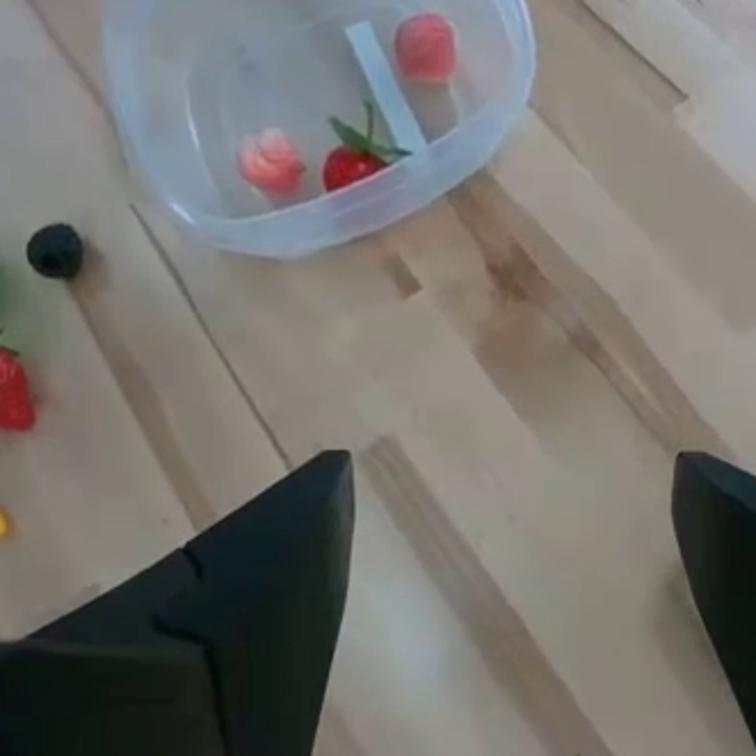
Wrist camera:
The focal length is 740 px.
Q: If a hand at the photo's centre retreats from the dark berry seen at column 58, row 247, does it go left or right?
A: right
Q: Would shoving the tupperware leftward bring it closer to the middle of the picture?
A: no
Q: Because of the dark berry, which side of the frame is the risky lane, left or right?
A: left
